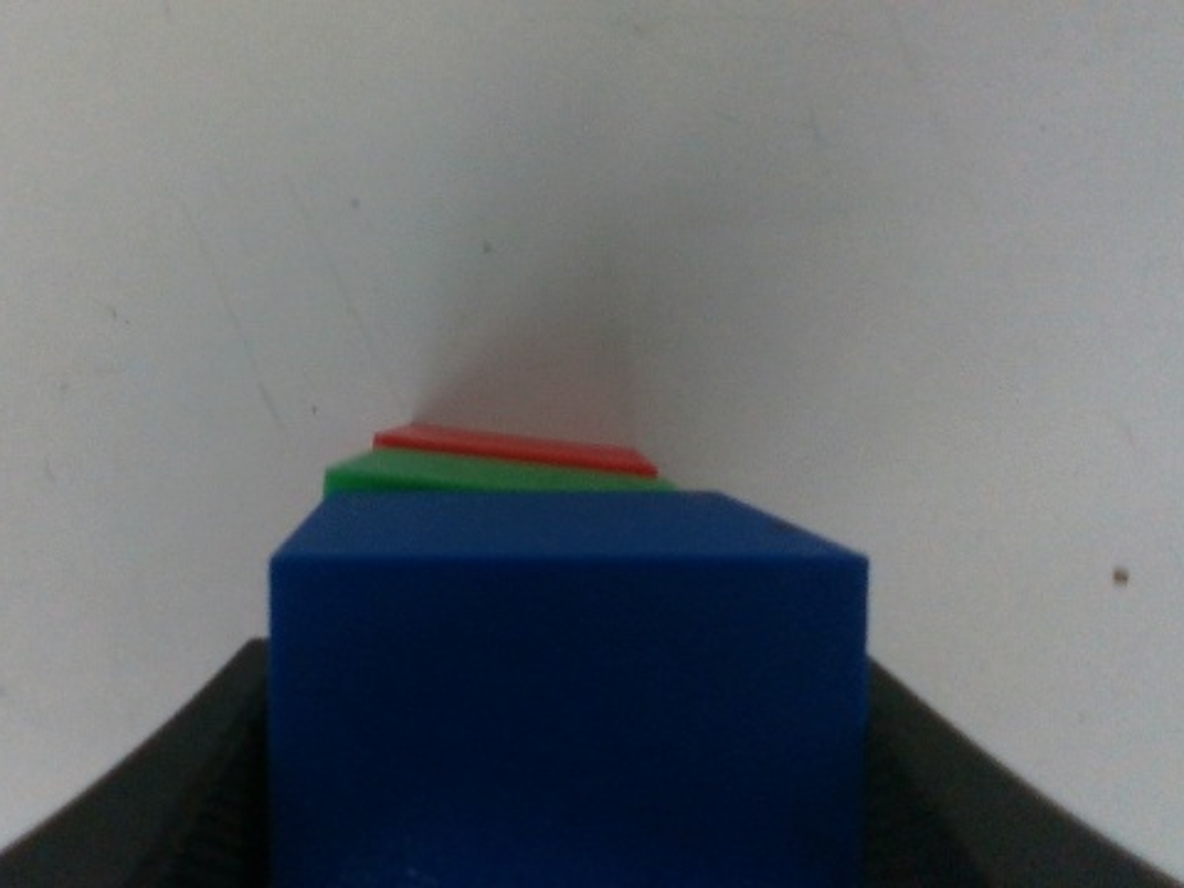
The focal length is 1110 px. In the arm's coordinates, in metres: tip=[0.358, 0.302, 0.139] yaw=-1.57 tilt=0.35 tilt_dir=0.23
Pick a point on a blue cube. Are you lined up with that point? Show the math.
Blue cube: at (568, 691)
Where the gripper would land: (543, 738)
Offset right in the picture ≈ 0.003 m
Offset up in the picture ≈ 0.009 m
Picture right, in the arm's axes = (cos(yaw), sin(yaw)) = (cos(-1.57), sin(-1.57)) = (0.001, -1.000)
Picture up, in the arm's axes = (-sin(yaw), cos(yaw)) = (1.000, 0.001)
Move = offset right × picture right + offset up × picture up = 0.003 × (0.001, -1.000) + 0.009 × (1.000, 0.001) = (0.009, -0.003) m
Goal = tip + move = (0.358, 0.302) + (0.009, -0.003) = (0.367, 0.299) m
Distance to move = √(0.009² + (-0.003)²) = 0.009 m
Lined up (within 0.02 m)? 0.009 < 0.02, so yes
